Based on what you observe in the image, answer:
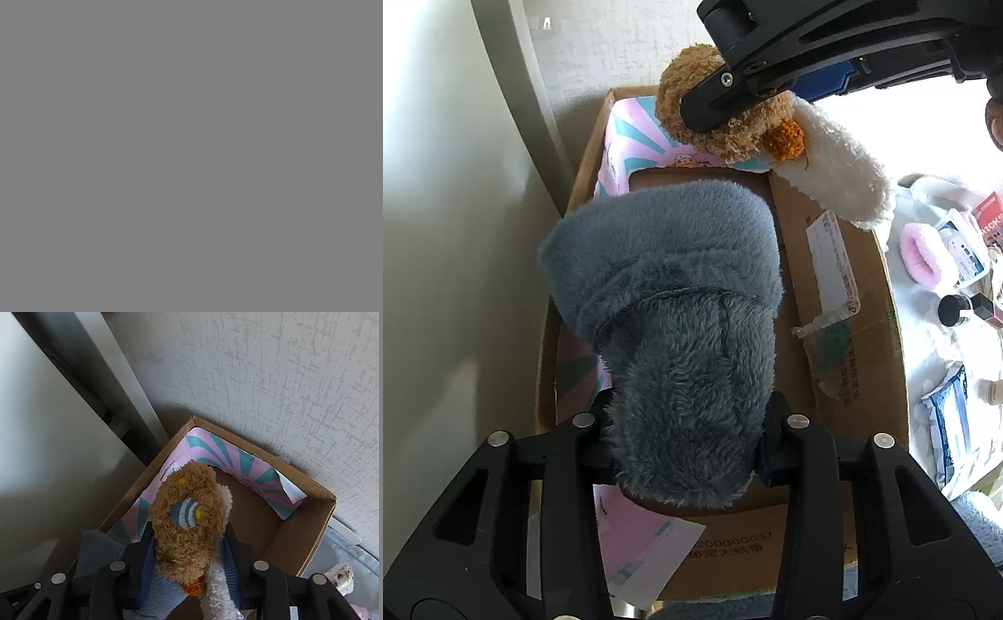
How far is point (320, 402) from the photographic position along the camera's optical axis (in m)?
0.103

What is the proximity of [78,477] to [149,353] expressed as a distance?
14.6 centimetres

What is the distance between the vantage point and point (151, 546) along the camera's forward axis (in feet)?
0.298

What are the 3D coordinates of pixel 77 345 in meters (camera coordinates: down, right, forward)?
(-0.114, -0.103, 0.140)

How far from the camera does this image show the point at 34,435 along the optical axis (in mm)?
127

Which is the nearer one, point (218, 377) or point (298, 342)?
point (298, 342)

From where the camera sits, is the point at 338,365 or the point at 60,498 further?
the point at 60,498

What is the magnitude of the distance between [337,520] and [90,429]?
0.291 m

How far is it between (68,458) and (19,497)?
64 millimetres

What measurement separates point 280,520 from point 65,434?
241mm

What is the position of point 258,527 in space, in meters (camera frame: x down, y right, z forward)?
(0.070, 0.079, 0.211)

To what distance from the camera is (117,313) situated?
5.32 inches

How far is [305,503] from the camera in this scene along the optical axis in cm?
16.9

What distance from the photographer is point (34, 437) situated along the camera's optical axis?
0.128 meters

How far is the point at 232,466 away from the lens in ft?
0.713

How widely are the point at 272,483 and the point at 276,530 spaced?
0.199 feet

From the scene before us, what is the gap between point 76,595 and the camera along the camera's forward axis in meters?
0.055

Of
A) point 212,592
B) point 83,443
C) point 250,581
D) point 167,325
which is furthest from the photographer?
point 83,443

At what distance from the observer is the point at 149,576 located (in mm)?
79

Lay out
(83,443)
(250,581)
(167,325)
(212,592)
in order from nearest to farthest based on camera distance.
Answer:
(250,581) < (212,592) < (167,325) < (83,443)

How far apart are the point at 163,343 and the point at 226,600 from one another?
0.191m

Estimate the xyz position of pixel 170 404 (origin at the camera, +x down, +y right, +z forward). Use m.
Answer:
(-0.073, -0.023, 0.228)

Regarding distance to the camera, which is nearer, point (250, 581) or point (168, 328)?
point (250, 581)
